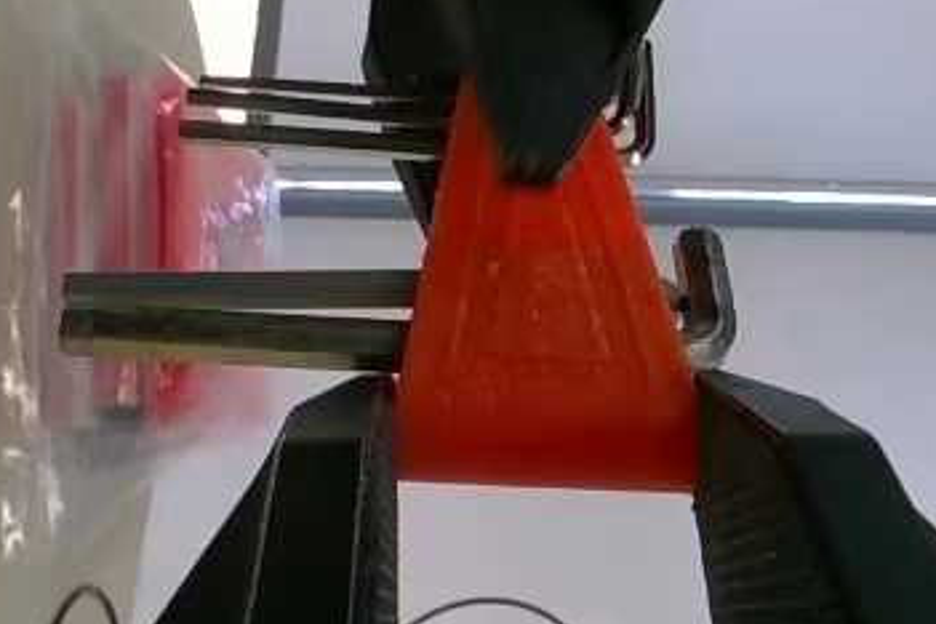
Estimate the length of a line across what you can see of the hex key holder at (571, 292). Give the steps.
True size ≈ 2.3 cm
Edges: (421, 286), (668, 296)
Size in the image = √((668 - 421)² + (296 - 286)²) = 247 px
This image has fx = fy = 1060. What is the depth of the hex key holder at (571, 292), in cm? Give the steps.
Distance = focal length × true size / size in the image = 1060 × 2.3 / 247 = 9.9 cm
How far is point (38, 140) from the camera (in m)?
0.421
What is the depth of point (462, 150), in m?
0.108
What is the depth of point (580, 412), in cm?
9.4
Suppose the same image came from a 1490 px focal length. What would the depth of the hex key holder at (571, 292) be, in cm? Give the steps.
Distance = focal length × true size / size in the image = 1490 × 2.3 / 247 = 13.9 cm
